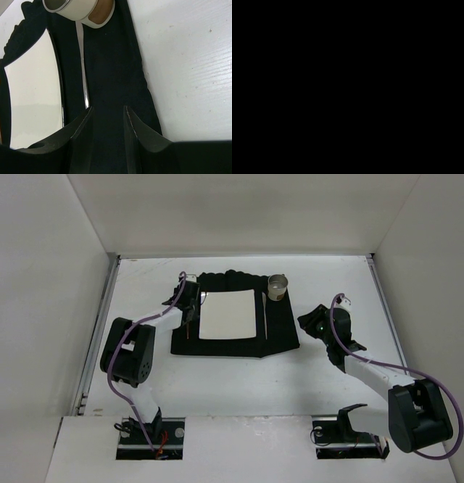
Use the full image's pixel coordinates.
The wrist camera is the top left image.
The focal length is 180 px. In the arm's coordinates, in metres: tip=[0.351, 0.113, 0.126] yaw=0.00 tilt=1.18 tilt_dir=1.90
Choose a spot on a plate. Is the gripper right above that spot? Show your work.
Plate: at (36, 90)
Going straight down, the gripper lands at: (156, 113)
Offset right in the image ~ -0.252 m
Offset up in the image ~ 0.053 m
Image right, in the arm's axes = (cos(yaw), sin(yaw)) = (cos(0.00), sin(0.00)) = (1.000, 0.000)
Image up, in the arm's axes = (-sin(yaw), cos(yaw)) = (0.000, 1.000)
Move = offset right * image right + offset up * image up = -0.252 * (1.000, 0.000) + 0.053 * (0.000, 1.000) = (-0.252, 0.053) m
New position = tip + move = (0.351, 0.113) + (-0.252, 0.053) = (0.099, 0.166) m
Distance to move = sqrt((-0.252)**2 + 0.053**2) = 0.258 m
Lined up (within 0.02 m)? 0.258 >= 0.02, so no
